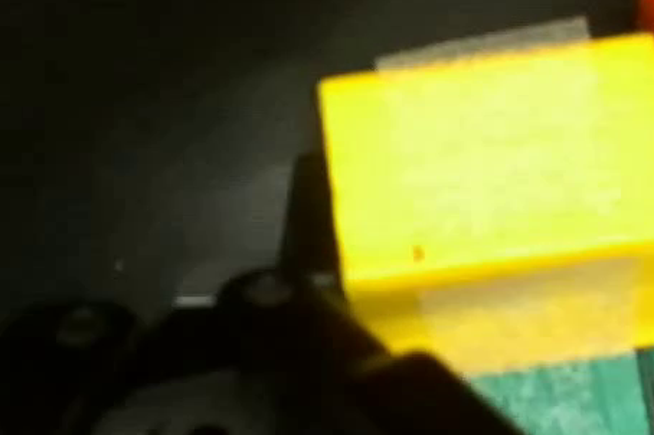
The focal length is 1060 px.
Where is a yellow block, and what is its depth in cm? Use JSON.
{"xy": [512, 212], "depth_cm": 12.6}
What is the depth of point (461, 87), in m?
0.133
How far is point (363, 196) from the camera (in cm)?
12.8
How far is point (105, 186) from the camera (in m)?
0.156
